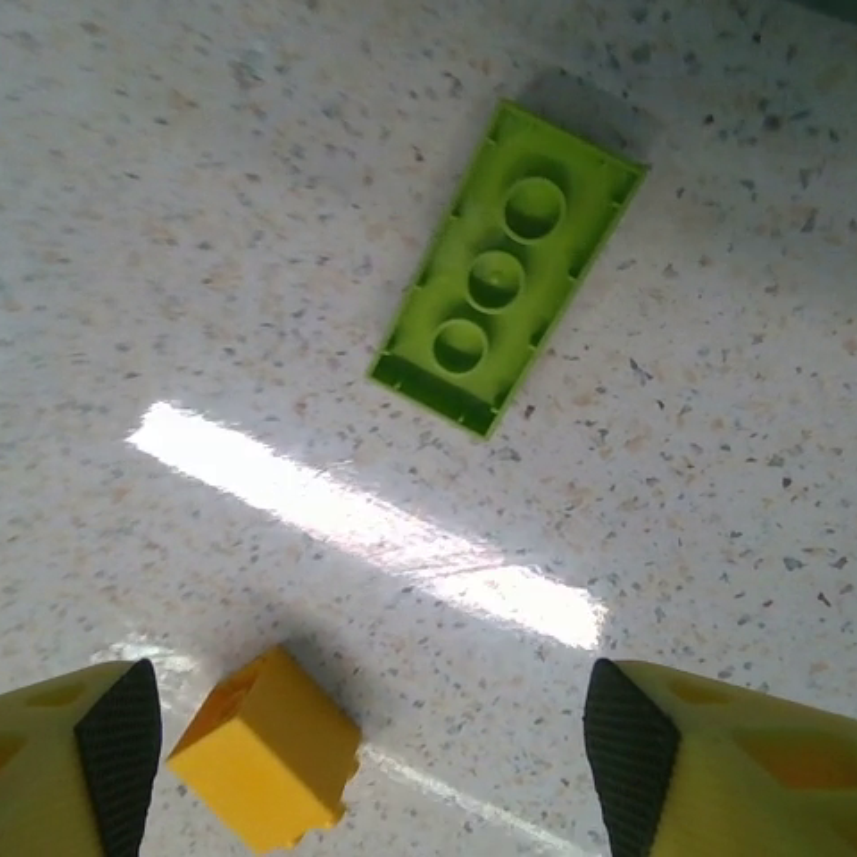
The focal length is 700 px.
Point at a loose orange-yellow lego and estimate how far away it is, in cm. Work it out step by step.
Pixel: (266, 752)
Opposite edges: (214, 813), (332, 702)
Apparent size = sqrt((332 - 214)^2 + (813 - 702)^2) = 162 px
Actual size ≈ 4.4 cm
Depth = focal length * actual size / apparent size = 700 * 4.4 / 162 = 19.0 cm
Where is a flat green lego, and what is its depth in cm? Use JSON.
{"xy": [506, 268], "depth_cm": 14.7}
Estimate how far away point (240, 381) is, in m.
0.181
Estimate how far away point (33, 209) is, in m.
0.179
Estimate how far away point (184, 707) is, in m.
0.225
